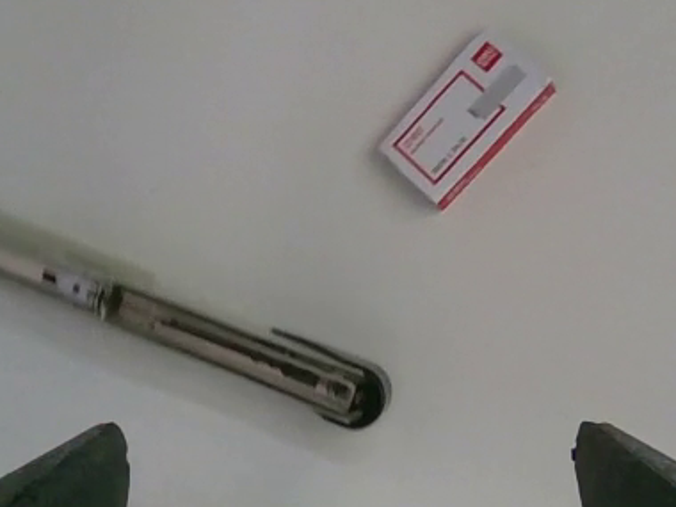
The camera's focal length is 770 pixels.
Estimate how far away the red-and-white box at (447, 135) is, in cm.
31.6
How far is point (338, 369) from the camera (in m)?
0.324
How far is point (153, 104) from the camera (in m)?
0.380
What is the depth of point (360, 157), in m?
0.347
